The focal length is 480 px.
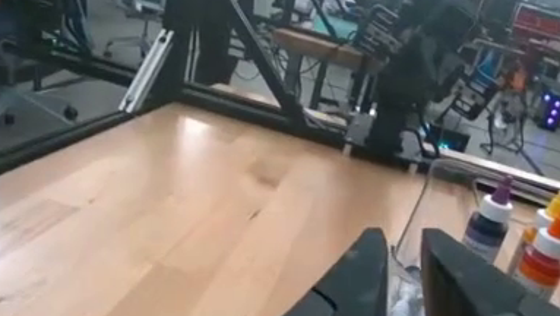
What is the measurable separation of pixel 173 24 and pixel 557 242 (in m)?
0.64

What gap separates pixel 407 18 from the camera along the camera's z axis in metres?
0.61

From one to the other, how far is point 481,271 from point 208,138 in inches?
26.13

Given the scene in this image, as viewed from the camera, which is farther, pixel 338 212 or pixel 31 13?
pixel 31 13

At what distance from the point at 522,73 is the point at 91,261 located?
4255 mm

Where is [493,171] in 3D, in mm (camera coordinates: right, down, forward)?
(364, 23, 767)

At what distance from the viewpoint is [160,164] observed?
599 millimetres

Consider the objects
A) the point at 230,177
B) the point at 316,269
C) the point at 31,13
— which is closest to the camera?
the point at 316,269

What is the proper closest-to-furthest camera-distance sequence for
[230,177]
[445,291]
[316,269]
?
[445,291] < [316,269] < [230,177]

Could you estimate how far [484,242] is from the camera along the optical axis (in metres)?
0.41

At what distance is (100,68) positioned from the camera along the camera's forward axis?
2.885 feet

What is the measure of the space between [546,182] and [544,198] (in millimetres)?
56

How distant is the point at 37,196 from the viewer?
47.5 centimetres

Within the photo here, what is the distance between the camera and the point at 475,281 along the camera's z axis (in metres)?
0.07

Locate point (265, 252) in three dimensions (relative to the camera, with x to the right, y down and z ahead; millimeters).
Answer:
(-13, 89, 452)

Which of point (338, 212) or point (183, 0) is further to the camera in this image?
point (183, 0)

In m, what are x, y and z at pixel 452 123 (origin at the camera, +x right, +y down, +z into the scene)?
(0.224, -0.045, 0.595)

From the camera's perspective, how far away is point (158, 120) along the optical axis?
751 mm

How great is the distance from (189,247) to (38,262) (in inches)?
4.51

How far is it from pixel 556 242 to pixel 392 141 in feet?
1.27

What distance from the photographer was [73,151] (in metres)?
0.59

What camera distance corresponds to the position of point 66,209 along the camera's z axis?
1.516ft
